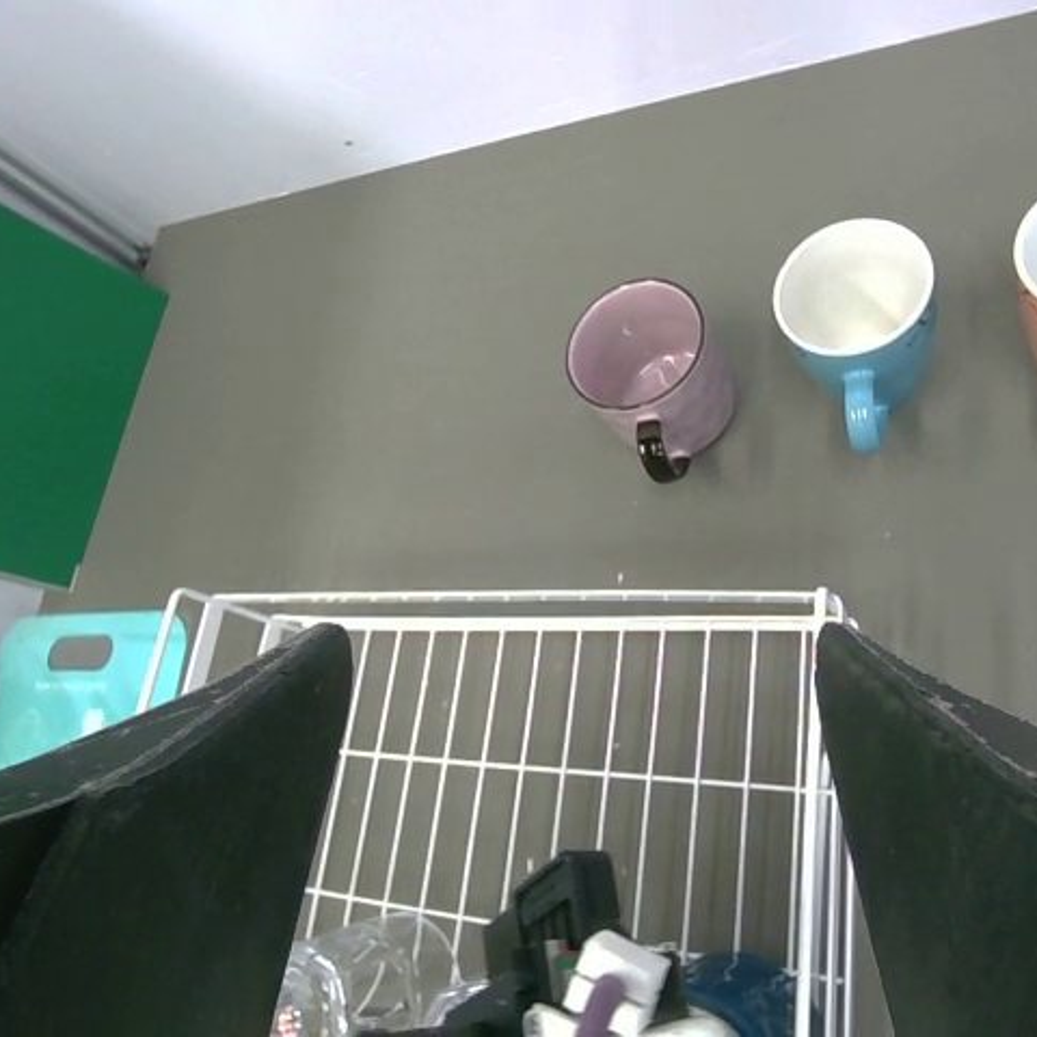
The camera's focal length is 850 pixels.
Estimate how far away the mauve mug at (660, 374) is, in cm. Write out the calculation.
Physical span ≈ 11.5 cm
Edge pixels: (597, 301), (716, 438)
Span in pixels = √((716 − 597)² + (438 − 301)²) = 181 px
Depth = focal length × physical span / span in pixels = 850 × 11.5 / 181 = 54.0 cm
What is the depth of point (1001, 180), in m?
0.542
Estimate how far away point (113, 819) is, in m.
0.074
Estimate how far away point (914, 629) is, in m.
0.472
